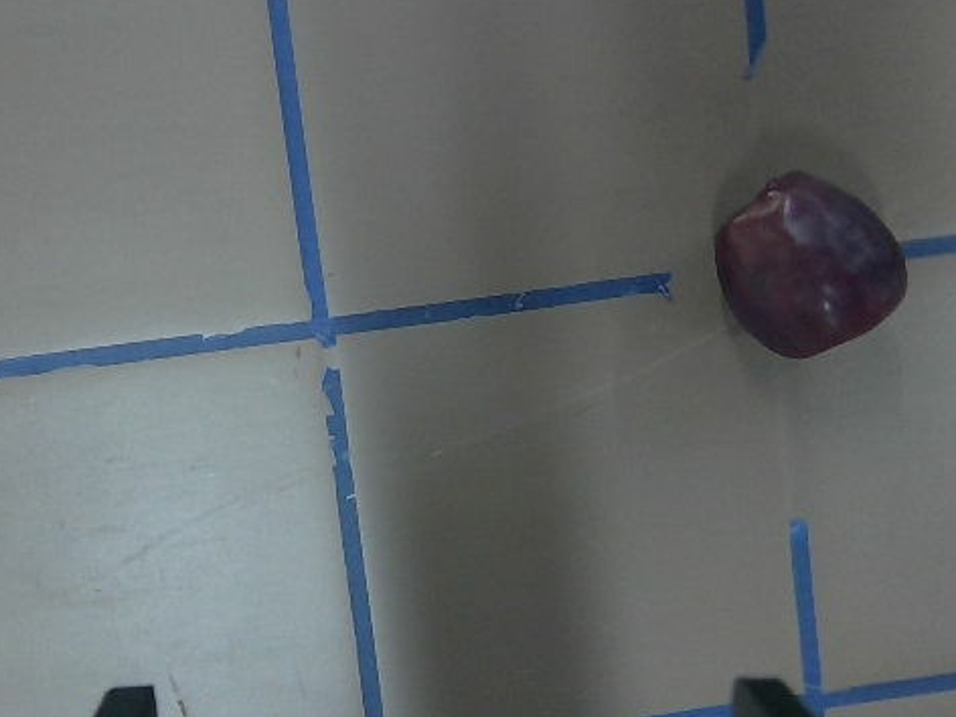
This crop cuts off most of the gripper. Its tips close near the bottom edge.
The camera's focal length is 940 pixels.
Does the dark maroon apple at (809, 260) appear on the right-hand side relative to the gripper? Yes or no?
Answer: Yes.
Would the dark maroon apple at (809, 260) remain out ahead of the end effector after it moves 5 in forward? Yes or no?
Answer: Yes.
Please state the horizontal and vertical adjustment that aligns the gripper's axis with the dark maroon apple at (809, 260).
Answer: 7.6 in right and 2.9 in up.
